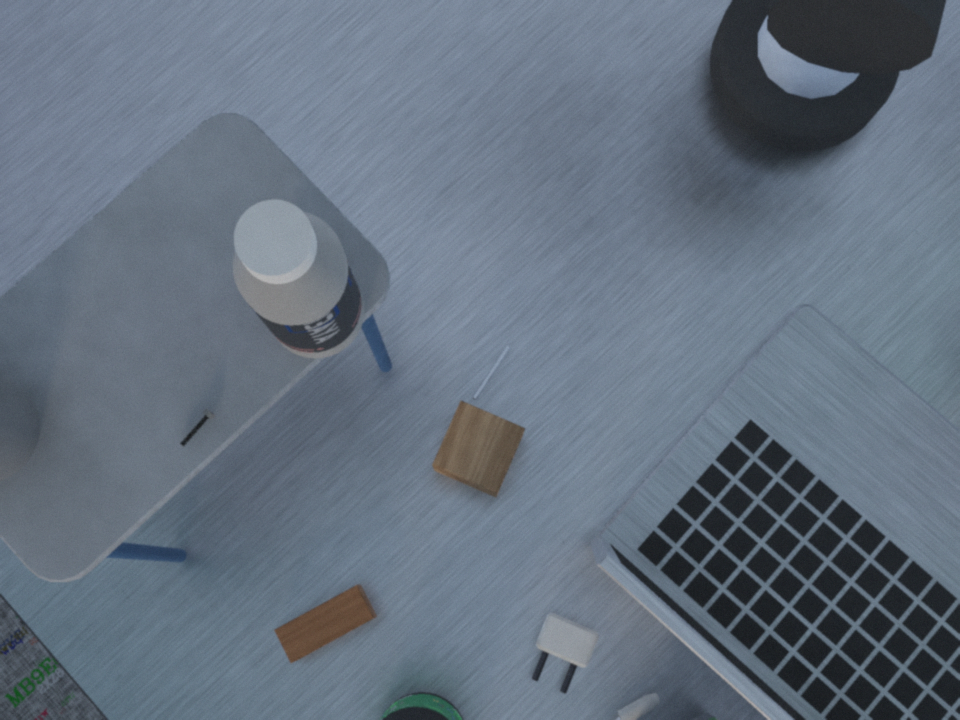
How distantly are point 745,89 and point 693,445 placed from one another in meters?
0.23

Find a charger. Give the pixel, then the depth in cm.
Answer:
(565, 645), 75.8 cm

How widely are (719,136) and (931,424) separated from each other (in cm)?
23.5

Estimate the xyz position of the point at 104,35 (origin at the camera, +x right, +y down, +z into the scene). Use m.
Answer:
(-0.258, -0.223, 0.844)

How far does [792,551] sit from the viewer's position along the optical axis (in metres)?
0.77

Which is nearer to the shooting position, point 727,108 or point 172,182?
point 172,182

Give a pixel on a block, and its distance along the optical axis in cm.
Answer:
(325, 623), 74.8 cm

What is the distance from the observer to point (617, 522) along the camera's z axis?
774 mm

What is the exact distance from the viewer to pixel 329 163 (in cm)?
82.8

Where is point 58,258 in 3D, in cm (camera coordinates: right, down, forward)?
(-20.5, -4.9, 59.9)

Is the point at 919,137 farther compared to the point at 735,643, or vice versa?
the point at 919,137

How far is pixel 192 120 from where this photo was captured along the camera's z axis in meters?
0.83

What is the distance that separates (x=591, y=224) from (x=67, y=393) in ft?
1.23

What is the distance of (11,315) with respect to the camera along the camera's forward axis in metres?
0.59

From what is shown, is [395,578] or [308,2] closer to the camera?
[395,578]

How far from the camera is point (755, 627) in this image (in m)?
0.76

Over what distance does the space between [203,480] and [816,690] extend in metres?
0.41

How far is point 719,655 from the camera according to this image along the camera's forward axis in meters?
0.58

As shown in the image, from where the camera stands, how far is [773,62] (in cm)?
78.5
